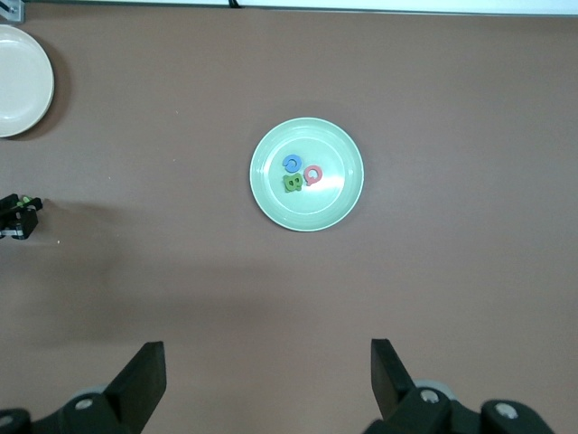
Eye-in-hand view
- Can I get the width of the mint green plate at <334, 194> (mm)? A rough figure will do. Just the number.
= 199
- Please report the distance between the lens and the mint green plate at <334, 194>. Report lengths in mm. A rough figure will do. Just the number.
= 623
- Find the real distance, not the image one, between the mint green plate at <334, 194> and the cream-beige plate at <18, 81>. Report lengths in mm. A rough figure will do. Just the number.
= 608
